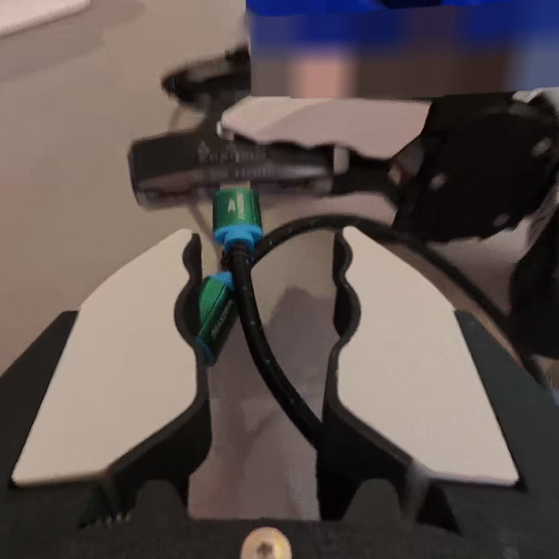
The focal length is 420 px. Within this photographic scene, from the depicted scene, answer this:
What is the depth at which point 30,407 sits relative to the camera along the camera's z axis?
0.071 meters

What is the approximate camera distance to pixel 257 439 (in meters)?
0.281

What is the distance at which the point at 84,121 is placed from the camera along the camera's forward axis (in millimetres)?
364

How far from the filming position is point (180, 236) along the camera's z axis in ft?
0.386

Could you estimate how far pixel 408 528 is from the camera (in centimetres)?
5.3

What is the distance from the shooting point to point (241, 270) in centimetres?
14.9
